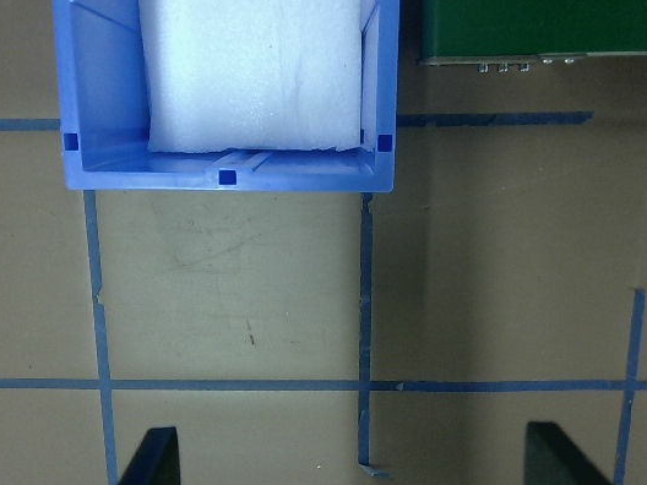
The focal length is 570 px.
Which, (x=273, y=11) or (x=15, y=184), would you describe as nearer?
(x=273, y=11)

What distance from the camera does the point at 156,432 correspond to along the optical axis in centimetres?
14.0

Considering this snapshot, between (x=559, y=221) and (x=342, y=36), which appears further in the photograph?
(x=559, y=221)

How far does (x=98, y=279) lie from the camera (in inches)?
19.72

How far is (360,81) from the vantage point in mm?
434

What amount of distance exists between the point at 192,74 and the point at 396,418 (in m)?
0.352

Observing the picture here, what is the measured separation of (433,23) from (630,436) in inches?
16.45

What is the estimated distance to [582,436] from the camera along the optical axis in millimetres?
537

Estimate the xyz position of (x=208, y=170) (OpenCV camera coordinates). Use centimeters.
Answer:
(-7.0, -4.4, 34.3)

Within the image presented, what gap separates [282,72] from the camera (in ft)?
1.415

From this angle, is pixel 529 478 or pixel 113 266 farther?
pixel 113 266

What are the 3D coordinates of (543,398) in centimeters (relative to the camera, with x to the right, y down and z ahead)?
(20.1, 14.3, 52.9)

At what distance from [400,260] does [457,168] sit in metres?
0.092

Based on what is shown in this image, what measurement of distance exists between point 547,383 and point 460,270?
136 millimetres

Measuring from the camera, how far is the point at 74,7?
32.8cm

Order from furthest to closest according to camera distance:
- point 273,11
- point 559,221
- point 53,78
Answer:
point 559,221
point 53,78
point 273,11

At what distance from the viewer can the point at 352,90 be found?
435 millimetres

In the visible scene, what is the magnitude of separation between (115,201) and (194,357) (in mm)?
157

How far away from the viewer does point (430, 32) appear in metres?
0.392

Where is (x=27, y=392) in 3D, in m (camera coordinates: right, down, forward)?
(-0.277, 0.141, 0.524)

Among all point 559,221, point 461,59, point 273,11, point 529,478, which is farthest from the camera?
point 559,221

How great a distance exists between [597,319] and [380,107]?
12.23 inches

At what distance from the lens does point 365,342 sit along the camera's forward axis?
0.516m
